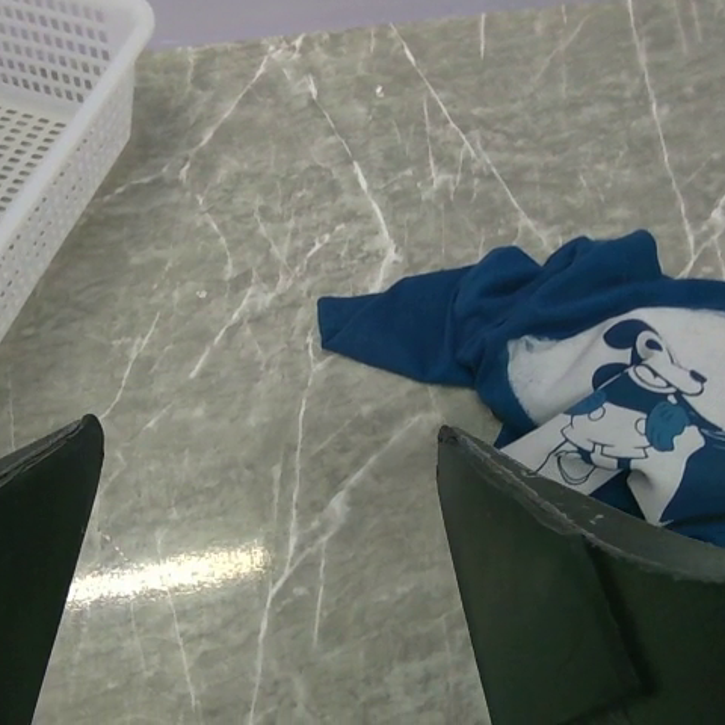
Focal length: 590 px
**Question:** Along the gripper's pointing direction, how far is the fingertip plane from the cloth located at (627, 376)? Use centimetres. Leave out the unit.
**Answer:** 10.7

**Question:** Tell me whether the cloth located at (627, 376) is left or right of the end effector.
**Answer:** right

